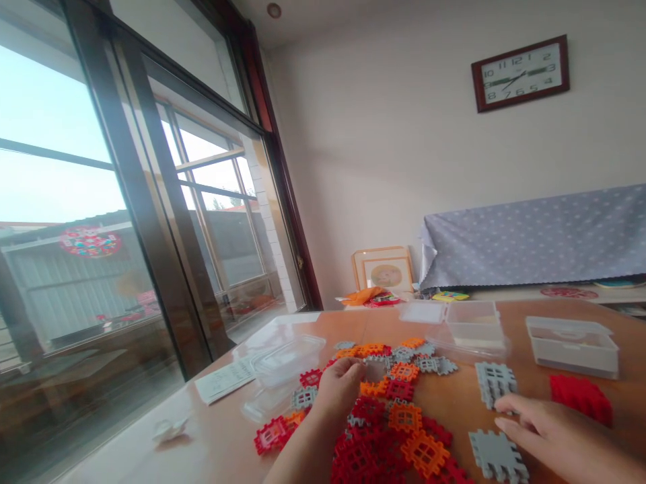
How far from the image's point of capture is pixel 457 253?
4.468ft

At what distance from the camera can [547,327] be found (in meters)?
0.380

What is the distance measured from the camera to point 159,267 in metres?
0.826

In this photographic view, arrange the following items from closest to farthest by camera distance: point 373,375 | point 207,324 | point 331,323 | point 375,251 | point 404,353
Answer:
1. point 373,375
2. point 404,353
3. point 331,323
4. point 207,324
5. point 375,251

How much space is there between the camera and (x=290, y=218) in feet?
5.531

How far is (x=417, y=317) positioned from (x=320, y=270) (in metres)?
1.405

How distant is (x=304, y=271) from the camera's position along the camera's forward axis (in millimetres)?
1727

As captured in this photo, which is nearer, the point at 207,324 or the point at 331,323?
the point at 331,323

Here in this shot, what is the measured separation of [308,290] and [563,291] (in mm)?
1784

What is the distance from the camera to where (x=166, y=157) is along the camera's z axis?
35.47 inches

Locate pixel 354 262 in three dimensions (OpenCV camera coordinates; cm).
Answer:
(27.4, 23.8, 180.1)

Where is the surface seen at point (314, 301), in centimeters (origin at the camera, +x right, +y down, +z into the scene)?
(-6.1, 68.3, 182.4)

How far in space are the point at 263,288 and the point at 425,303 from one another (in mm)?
2086

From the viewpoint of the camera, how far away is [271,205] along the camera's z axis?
1730 millimetres

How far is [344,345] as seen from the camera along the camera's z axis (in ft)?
2.041

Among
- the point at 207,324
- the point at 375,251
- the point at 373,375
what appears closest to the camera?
the point at 373,375

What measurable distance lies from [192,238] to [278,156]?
1.136 m

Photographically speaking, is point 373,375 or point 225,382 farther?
point 225,382

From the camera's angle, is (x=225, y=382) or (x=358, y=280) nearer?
(x=225, y=382)

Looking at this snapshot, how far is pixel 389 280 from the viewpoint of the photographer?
5.760ft

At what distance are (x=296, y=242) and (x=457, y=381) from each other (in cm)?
142.0

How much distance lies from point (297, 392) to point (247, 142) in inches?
76.30

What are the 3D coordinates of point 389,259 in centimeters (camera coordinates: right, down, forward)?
(55.5, 19.0, 171.3)
